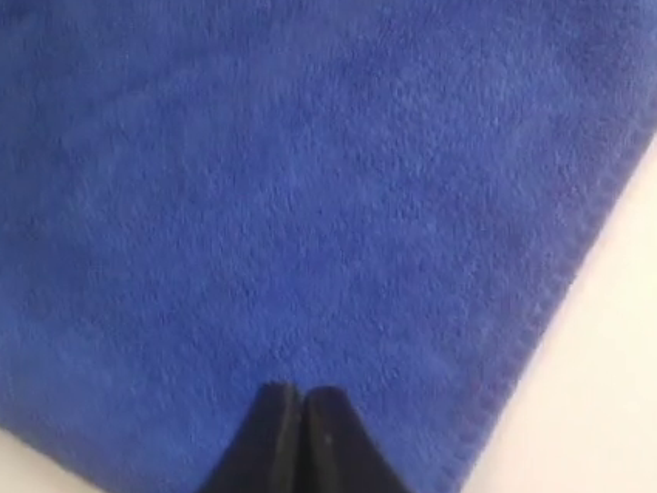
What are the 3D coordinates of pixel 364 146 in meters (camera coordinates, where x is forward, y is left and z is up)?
(0.201, -0.009, 0.027)

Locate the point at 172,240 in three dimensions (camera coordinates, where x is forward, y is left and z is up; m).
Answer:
(0.205, 0.042, 0.002)

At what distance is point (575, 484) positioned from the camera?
7.65 inches

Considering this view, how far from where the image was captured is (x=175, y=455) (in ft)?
0.634

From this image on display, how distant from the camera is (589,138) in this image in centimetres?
19.5

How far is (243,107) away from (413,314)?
0.235 ft

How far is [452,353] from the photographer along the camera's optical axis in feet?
0.642

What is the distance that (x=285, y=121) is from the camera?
0.204 m

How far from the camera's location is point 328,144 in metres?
0.203

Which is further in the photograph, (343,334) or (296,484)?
(343,334)

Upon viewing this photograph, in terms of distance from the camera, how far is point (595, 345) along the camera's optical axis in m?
0.197

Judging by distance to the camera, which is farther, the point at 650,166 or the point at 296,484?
the point at 650,166

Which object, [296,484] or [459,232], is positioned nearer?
[296,484]

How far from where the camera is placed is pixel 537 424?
0.197m

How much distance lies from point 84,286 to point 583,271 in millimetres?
132

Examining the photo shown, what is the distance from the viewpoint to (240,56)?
0.205 metres

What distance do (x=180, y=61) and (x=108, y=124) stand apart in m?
0.027

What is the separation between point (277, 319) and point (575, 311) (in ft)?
0.252

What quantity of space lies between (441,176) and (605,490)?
88mm

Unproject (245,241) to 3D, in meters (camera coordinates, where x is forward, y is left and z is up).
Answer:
(0.203, 0.022, 0.001)

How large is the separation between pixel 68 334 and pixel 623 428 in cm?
14.5
